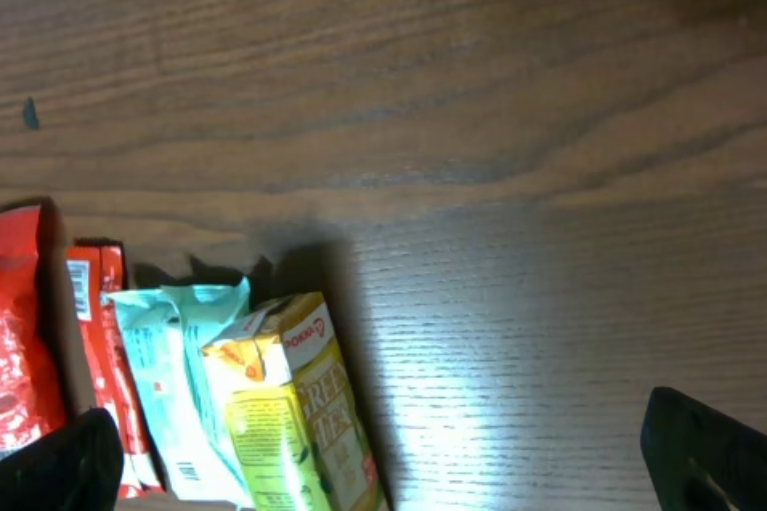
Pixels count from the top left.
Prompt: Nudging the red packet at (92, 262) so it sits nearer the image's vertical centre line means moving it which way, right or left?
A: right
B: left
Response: A

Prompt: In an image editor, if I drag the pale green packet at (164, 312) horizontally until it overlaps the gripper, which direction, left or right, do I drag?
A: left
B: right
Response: B

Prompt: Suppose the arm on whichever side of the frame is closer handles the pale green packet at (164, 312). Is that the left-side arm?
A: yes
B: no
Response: A

